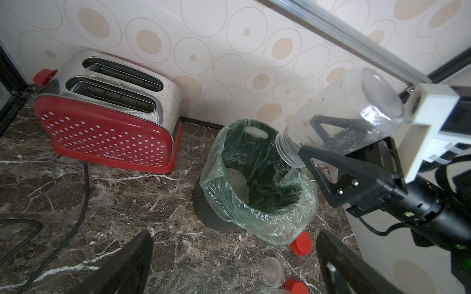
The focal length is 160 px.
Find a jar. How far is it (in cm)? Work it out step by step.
Location: (344, 114)
Edges: (316, 96), (357, 149)
Span in the image = √((357 − 316)² + (149 − 96)²) = 67 px
Real span ≈ 6.9 cm
Distance from the camera = focal length × real span / span in the image = 160 × 6.9 / 67 = 16.5 cm
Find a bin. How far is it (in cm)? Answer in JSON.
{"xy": [255, 218], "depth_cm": 26.5}
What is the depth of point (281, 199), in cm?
35.7
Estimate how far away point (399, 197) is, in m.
0.165
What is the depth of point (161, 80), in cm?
38.9
